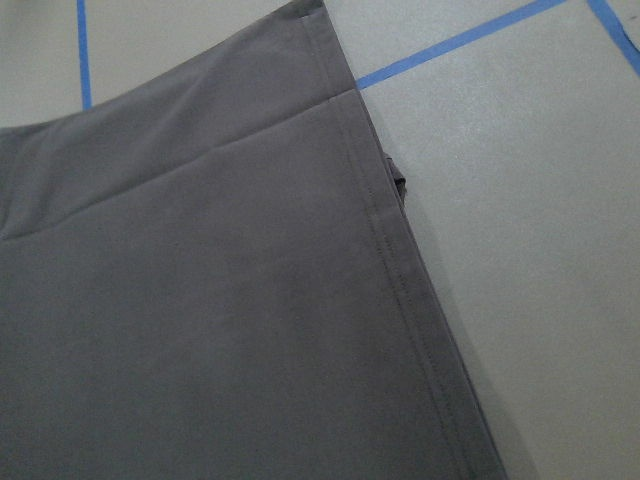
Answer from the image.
How much distance lies between the surface at (x=92, y=121) and the surface at (x=493, y=428), point to point? Report lengths in cm. 39.7
hey which is further back, the surface at (x=179, y=120) or the surface at (x=493, y=428) surface at (x=179, y=120)
How far is the surface at (x=509, y=212) from where the picture was taken? Report lengths in cm. 27.4
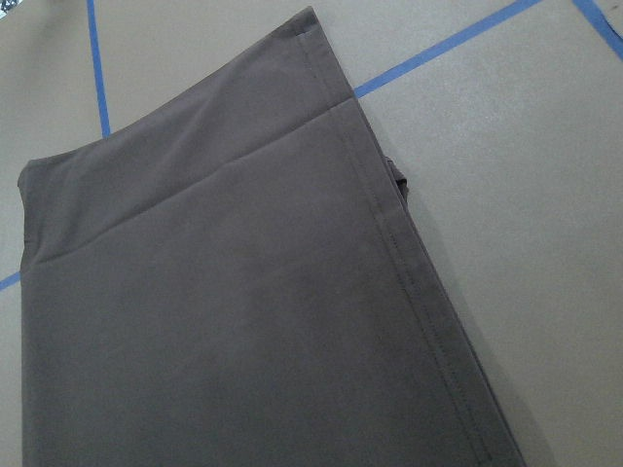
How much distance lies between the surface at (x=86, y=24) and the surface at (x=27, y=84), point to point? Report lengths in cm. 9.8
hey which is further back, the surface at (x=139, y=329) or the surface at (x=588, y=285) surface at (x=139, y=329)
How far is the surface at (x=527, y=257) from where the picture was taken? Report lengths in cm. 26.6
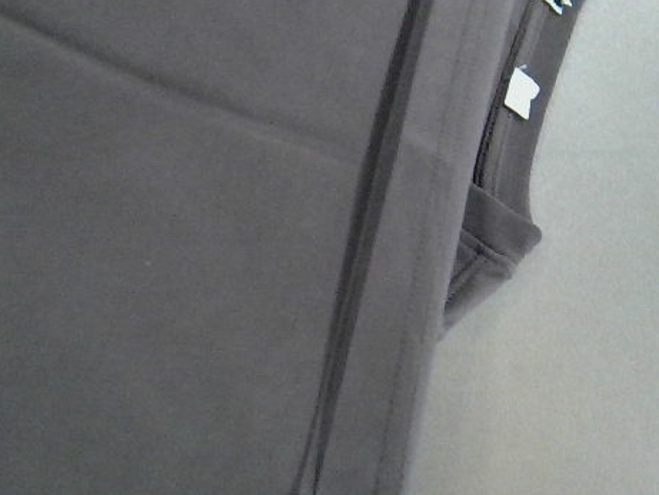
How much distance lies between the surface at (x=409, y=105) and the surface at (x=498, y=89), point to point? Report lengths in cm. 5.1
hey which is further back, the surface at (x=498, y=89) or the surface at (x=268, y=457) surface at (x=498, y=89)
How far is the surface at (x=336, y=342) from where the picture was taken? Report lengths in cm. 20.7
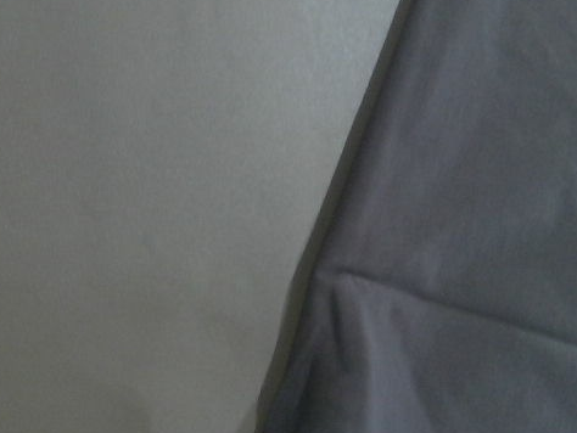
How much distance lies between the surface at (x=381, y=179) and the surface at (x=499, y=67), point to point? Report lengths in cm. 7.7
hey which is further back, the surface at (x=133, y=57) or the surface at (x=499, y=34) surface at (x=499, y=34)
How far is the surface at (x=375, y=421) from where the picture was taken? Report lengths in cm. 19.7
